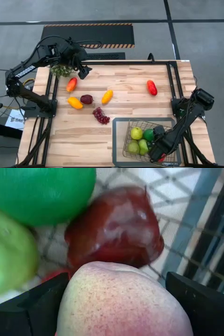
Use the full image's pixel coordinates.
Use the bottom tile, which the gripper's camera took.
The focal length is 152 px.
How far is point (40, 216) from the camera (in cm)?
10.0
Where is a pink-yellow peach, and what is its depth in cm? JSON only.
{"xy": [122, 303], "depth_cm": 6.8}
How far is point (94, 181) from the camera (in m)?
0.10
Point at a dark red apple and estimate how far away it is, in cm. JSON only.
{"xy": [115, 228], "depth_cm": 11.4}
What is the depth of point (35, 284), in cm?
19.0
